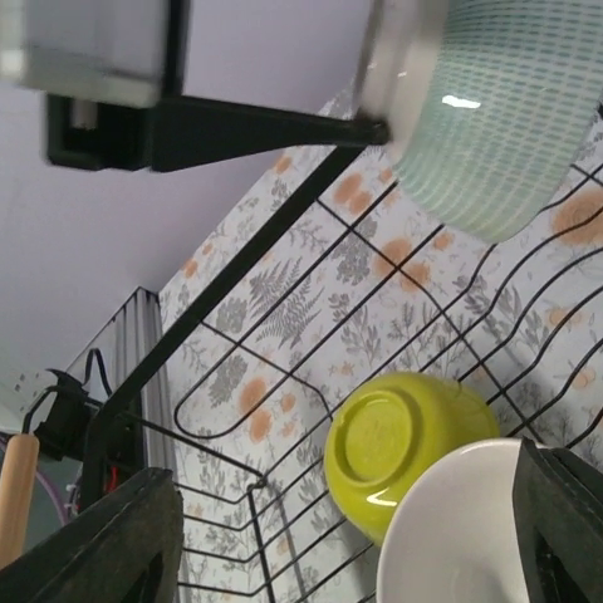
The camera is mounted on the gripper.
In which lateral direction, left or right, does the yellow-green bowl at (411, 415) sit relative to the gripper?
Right
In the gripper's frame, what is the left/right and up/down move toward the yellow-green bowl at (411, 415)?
3.6 centimetres to the right / 11.1 centimetres down
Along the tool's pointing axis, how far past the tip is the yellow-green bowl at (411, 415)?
17.4 centimetres
